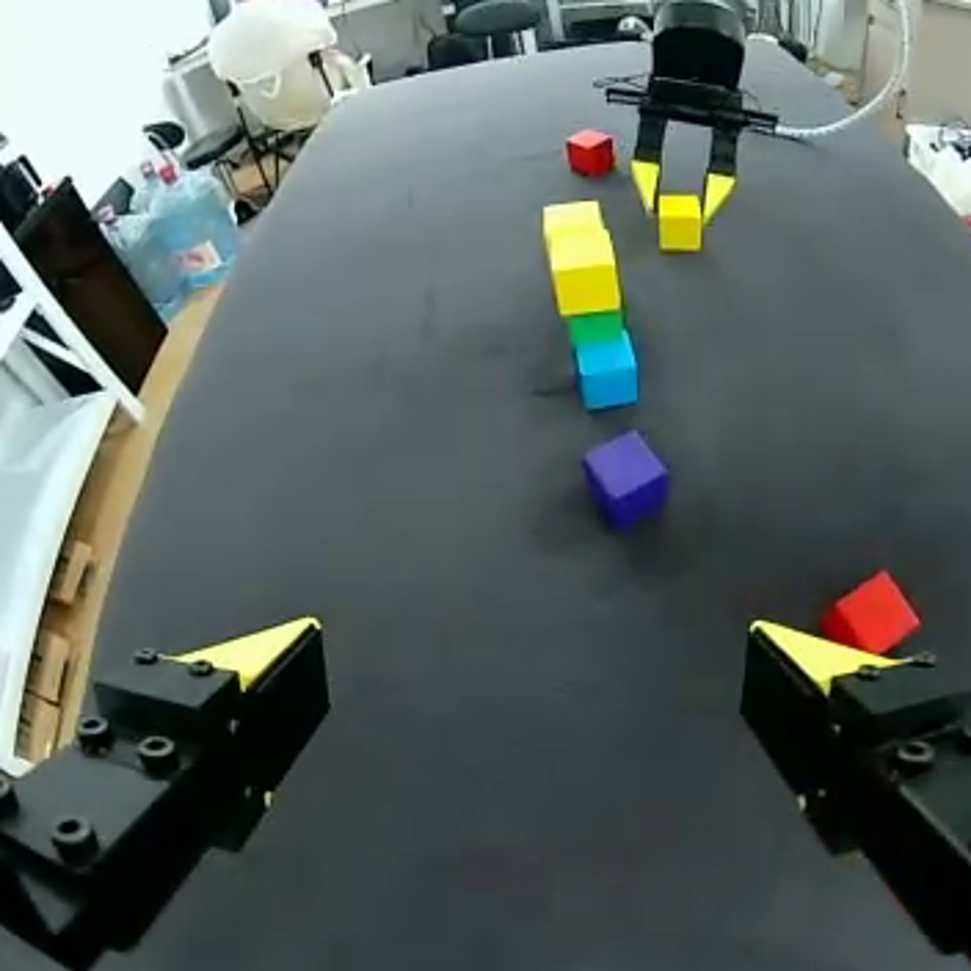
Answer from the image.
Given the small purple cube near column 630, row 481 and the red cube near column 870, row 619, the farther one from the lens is the small purple cube.
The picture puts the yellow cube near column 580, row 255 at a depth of 11 inches.
